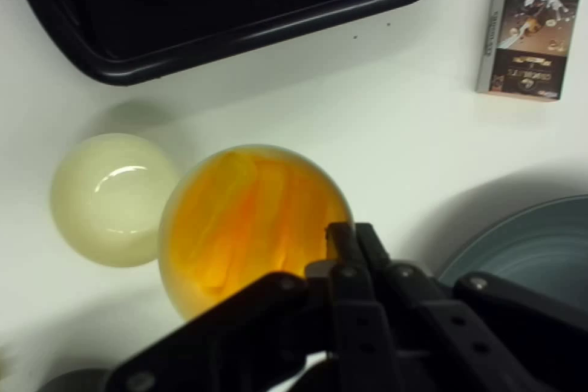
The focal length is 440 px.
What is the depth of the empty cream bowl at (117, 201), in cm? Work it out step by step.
Real size ≈ 8.1 cm
Edge pixels: (92, 261), (129, 135)
Size in pixels = sqrt((129 - 92)^2 + (261 - 135)^2) = 131 px
Depth = focal length * real size / size in pixels = 440 * 8.1 / 131 = 27.2 cm
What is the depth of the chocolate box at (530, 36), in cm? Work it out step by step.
Real size ≈ 5.3 cm
Edge pixels: (487, 29), (570, 43)
Size in pixels = sqrt((570 - 487)^2 + (43 - 29)^2) = 84 px
Depth = focal length * real size / size in pixels = 440 * 5.3 / 84 = 27.8 cm
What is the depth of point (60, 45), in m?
0.26
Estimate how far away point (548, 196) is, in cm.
32.9
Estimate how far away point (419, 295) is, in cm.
11.4
